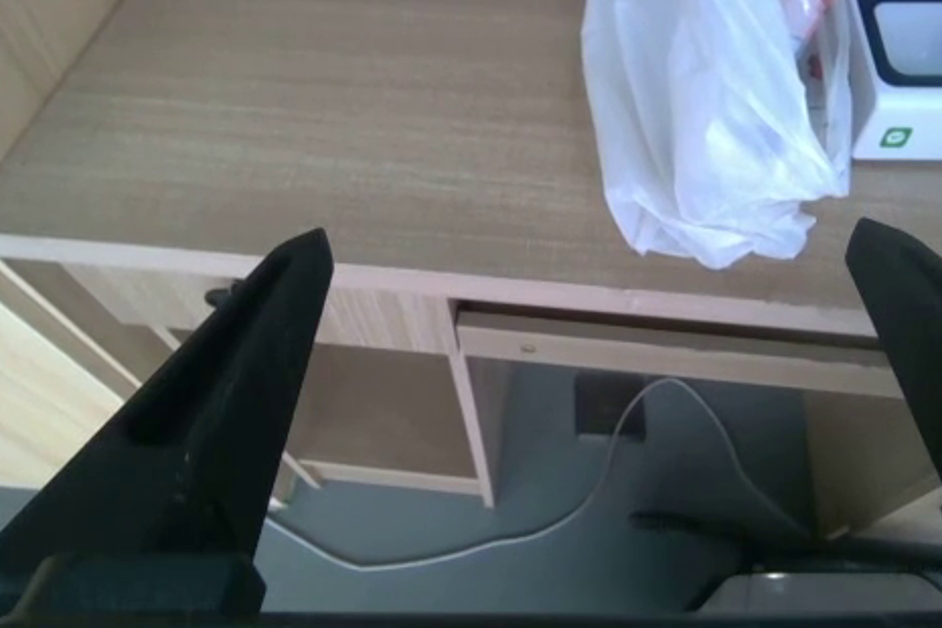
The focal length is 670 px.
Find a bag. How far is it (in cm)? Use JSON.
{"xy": [720, 138], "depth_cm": 33.2}
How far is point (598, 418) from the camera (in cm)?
106.2
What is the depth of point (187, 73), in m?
0.491
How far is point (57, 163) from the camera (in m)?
0.441
